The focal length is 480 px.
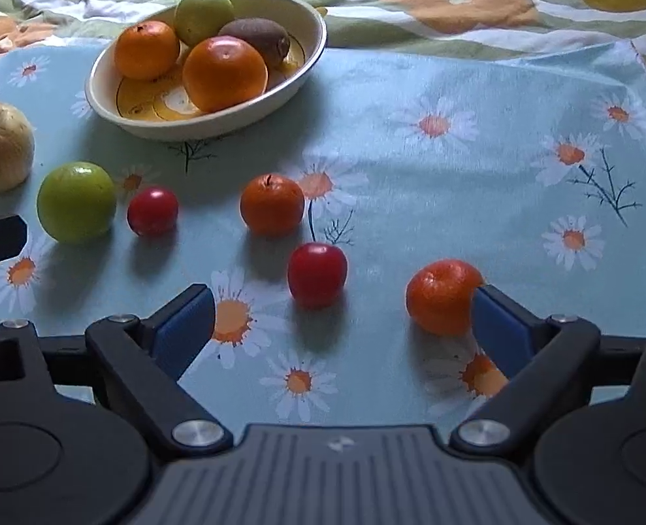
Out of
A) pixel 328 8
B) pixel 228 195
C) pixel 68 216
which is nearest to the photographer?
pixel 68 216

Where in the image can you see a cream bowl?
(307, 55)

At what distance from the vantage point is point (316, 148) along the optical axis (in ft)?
1.075

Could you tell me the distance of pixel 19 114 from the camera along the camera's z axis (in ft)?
1.023

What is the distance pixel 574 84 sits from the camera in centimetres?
34.6

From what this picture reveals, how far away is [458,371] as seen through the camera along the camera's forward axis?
0.760 feet

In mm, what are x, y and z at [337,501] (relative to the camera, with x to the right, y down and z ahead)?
(1, 28, 51)

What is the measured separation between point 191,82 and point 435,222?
19.3 centimetres

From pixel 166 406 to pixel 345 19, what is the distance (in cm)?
76.6

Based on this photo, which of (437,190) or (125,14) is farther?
(125,14)

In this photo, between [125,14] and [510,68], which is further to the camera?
[125,14]

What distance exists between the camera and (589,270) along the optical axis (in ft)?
0.826

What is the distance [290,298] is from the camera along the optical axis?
0.264 m

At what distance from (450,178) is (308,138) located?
103 millimetres

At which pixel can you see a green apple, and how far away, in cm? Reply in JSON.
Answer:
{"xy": [76, 202], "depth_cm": 26.6}

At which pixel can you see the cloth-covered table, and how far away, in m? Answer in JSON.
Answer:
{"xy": [464, 140], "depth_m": 0.319}

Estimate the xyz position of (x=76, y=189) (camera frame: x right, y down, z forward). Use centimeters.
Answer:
(-15.0, -3.9, 26.6)

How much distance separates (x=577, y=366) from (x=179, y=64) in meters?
0.406

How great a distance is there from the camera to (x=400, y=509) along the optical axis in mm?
49

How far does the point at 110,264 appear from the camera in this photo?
0.287 m
